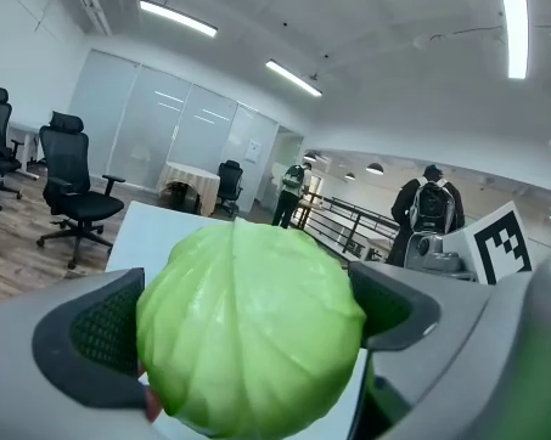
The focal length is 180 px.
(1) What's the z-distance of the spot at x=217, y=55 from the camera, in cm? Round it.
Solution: 262 cm
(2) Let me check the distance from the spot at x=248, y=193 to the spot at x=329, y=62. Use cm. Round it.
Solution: 328 cm
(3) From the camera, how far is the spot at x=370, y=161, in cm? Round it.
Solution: 462 cm
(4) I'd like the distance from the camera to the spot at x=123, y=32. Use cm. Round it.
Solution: 149 cm
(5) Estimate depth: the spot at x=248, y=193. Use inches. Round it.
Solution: 167 in
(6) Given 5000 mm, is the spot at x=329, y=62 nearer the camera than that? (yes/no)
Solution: yes
